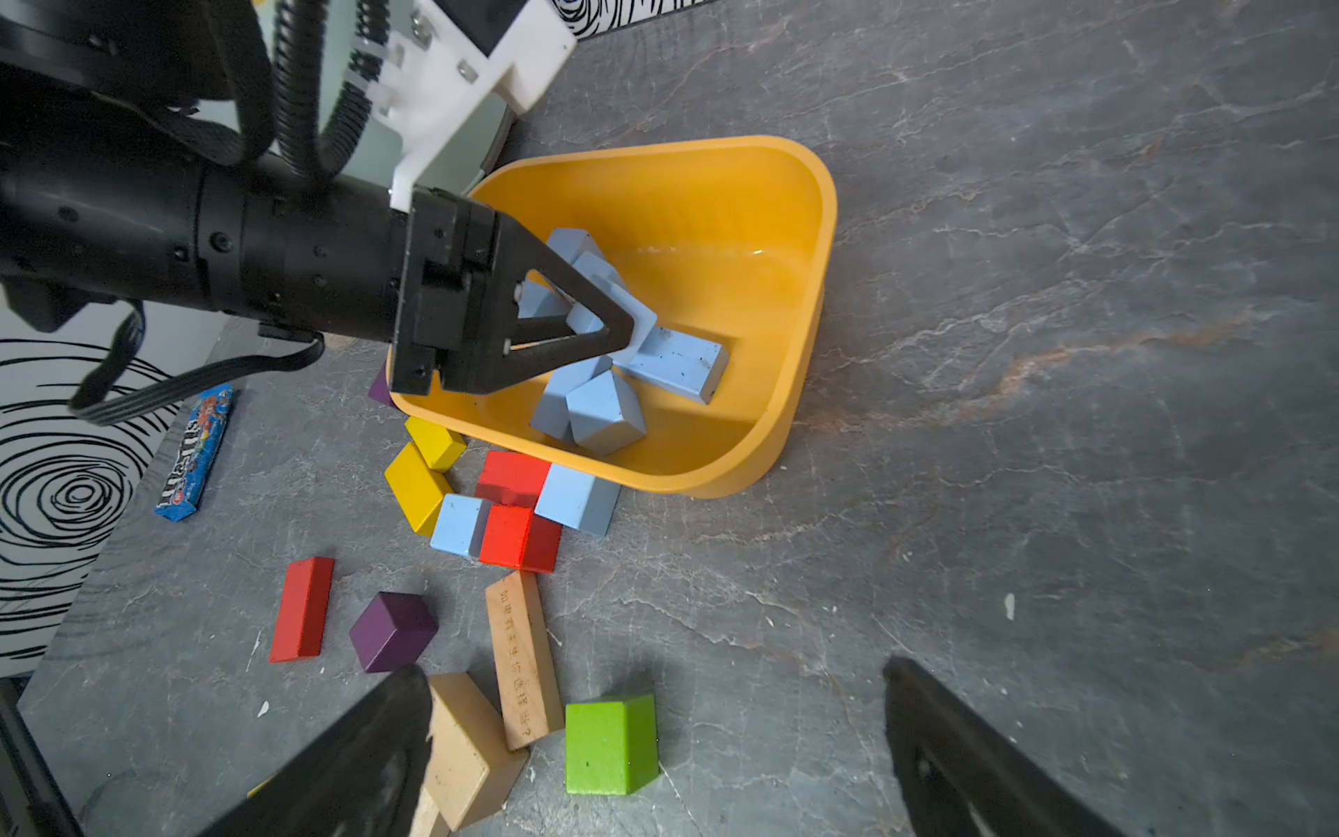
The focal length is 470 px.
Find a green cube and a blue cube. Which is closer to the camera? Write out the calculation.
Green cube: at (611, 727), depth ≈ 19.2 cm
Blue cube: at (579, 498), depth ≈ 23.6 cm
Comparison: 19.2 < 23.6
Answer: green cube
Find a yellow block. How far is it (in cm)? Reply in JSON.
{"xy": [439, 448], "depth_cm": 31.6}
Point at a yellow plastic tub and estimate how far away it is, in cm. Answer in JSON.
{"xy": [708, 219], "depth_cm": 27.2}
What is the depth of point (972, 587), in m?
0.184
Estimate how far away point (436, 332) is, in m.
0.167
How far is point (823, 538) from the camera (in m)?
0.211
